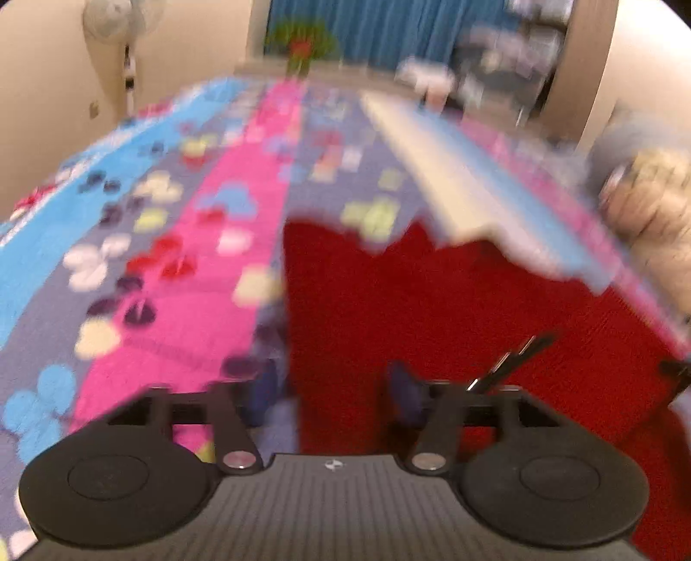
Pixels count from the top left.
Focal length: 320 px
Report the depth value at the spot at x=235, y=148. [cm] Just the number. 46.7
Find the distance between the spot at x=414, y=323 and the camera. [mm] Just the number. 224
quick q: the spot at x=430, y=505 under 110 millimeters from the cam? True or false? True
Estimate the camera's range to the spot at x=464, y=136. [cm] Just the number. 93.1
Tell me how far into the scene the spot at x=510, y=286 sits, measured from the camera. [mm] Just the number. 290
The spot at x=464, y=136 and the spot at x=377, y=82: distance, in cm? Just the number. 85.5
